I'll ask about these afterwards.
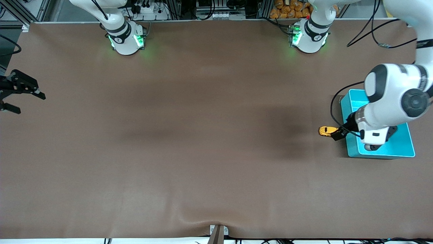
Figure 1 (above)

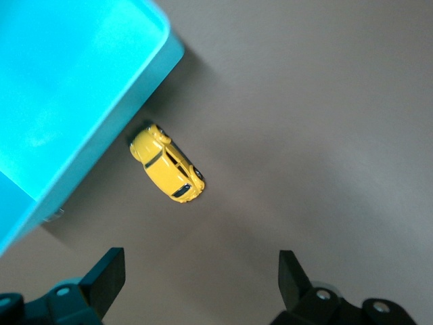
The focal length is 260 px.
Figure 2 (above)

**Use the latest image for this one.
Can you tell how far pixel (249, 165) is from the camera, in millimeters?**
Pixel (249, 165) sits about 331 millimeters away.

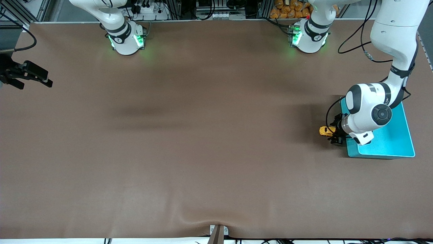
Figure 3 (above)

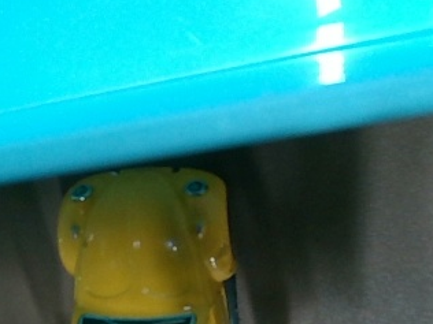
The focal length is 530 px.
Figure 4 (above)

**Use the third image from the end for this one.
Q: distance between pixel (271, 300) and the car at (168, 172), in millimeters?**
roughly 243 millimeters

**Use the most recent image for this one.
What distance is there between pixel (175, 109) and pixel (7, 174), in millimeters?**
Just about 53 millimeters.

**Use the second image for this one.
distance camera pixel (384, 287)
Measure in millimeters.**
Its depth is about 356 millimeters.

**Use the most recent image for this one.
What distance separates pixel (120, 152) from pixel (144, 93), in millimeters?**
My estimate is 18 millimeters.

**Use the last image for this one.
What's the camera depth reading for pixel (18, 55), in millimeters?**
The camera is 154 millimeters from pixel (18, 55).

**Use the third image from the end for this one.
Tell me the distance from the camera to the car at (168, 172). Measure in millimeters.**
Close to 311 millimeters.

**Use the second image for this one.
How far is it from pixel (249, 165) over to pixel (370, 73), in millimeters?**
About 171 millimeters.

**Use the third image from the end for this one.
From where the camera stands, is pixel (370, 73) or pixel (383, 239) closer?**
Closer: pixel (370, 73)

